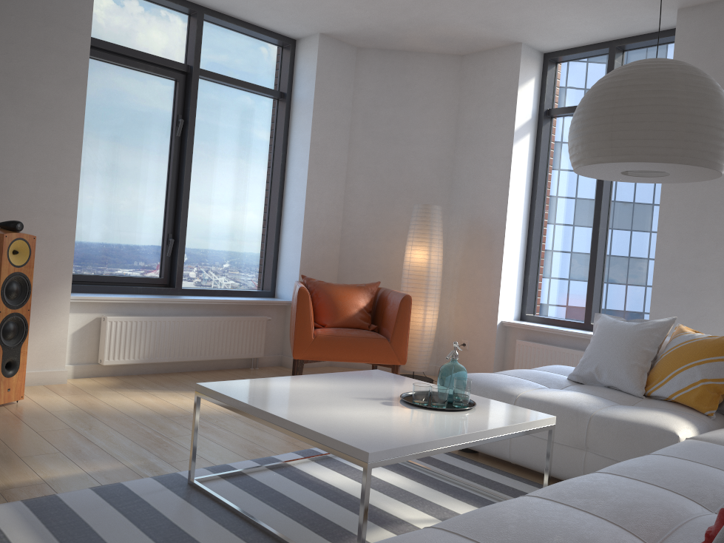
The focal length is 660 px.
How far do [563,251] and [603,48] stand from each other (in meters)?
1.73

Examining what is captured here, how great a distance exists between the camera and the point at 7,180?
166 inches

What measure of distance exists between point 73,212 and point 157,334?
111 centimetres

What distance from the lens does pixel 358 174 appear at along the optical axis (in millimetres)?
6144

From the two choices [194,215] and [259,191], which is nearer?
[194,215]

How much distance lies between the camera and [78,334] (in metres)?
4.75

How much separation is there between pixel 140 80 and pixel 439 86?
2639 millimetres

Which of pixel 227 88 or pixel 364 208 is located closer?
pixel 227 88

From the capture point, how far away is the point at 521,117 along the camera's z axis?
5.68 meters

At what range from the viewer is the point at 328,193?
602 centimetres

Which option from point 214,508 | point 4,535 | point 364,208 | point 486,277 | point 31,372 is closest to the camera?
point 4,535

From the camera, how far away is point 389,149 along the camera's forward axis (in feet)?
20.1

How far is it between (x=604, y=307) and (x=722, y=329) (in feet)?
3.83

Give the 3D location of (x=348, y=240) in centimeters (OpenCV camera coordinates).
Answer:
(-12, -29, 616)

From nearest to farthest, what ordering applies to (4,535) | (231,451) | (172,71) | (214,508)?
(4,535)
(214,508)
(231,451)
(172,71)

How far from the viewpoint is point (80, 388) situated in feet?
14.7

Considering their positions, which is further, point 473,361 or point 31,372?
point 473,361

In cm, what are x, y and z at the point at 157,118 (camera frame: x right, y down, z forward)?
(-166, -125, 536)

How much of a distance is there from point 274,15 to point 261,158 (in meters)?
1.26

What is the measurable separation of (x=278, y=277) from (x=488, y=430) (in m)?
3.90

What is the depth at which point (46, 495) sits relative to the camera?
2.61 meters

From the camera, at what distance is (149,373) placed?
512 cm

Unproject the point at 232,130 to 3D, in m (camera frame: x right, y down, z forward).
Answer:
(-1.15, -1.25, 5.83)
